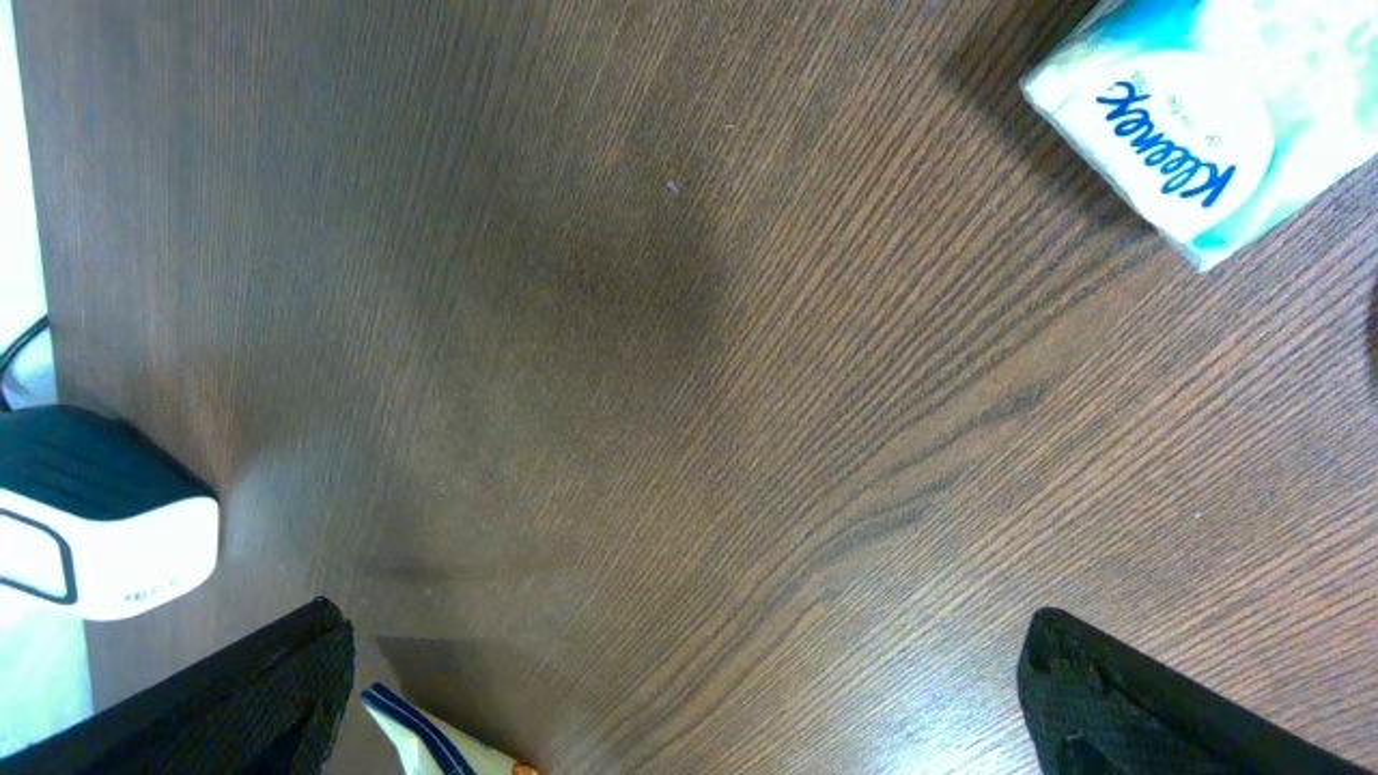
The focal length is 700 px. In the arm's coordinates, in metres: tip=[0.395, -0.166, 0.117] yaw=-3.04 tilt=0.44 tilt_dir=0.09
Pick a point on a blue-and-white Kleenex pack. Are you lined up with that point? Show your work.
Blue-and-white Kleenex pack: pixel (1208, 95)
Going straight down, the gripper lands at: (871, 347)
Gap right in the picture ≈ 0.058 m
Gap up in the picture ≈ 0.067 m
Picture right, in the arm's axes = (cos(yaw), sin(yaw)) = (cos(-3.04), sin(-3.04)) = (-0.995, -0.101)
Picture up, in the arm's axes = (-sin(yaw), cos(yaw)) = (0.101, -0.995)
Move = gap right × picture right + gap up × picture up = 0.058 × (-0.995, -0.101) + 0.067 × (0.101, -0.995) = (-0.051, -0.073) m
New position = tip + move = (0.395, -0.166) + (-0.051, -0.073) = (0.344, -0.239) m
Distance to move = √((-0.051)² + (-0.073)²) = 0.089 m
Lined up (within 0.02 m)? 0.089 ≥ 0.02, so no
